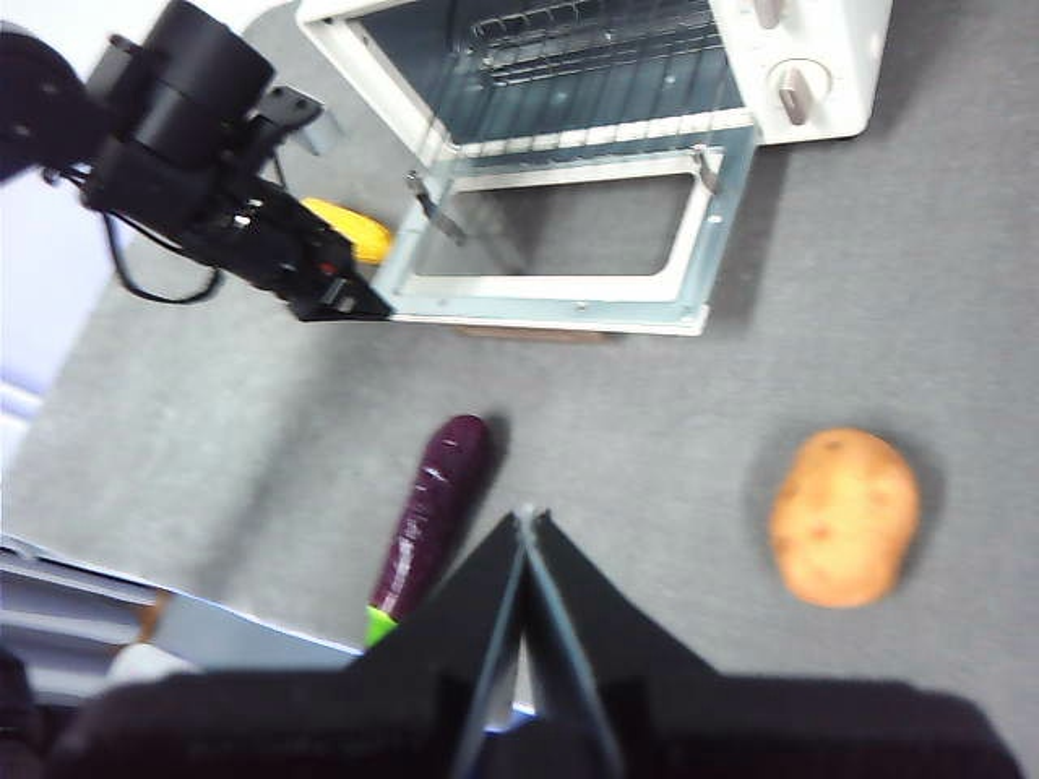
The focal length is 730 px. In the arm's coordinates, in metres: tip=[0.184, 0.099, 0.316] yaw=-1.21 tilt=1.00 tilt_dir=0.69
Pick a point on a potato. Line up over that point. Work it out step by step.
Potato: at (843, 516)
Going straight down, the gripper lands at: (800, 731)
Offset right in the picture ≈ 0.044 m
Offset up in the picture ≈ 0.085 m
Picture right, in the arm's axes = (cos(yaw), sin(yaw)) = (cos(-1.21), sin(-1.21)) = (0.353, -0.936)
Picture up, in the arm's axes = (-sin(yaw), cos(yaw)) = (0.936, 0.353)
Move = offset right × picture right + offset up × picture up = 0.044 × (0.353, -0.936) + 0.085 × (0.936, 0.353) = (0.095, -0.011) m
Target = tip + move = (0.184, 0.099) + (0.095, -0.011) = (0.279, 0.088) m
Distance to move = √(0.095² + (-0.011)²) = 0.096 m
Lined up before moving (within 0.02 m)? 0.096 ≥ 0.02, so no
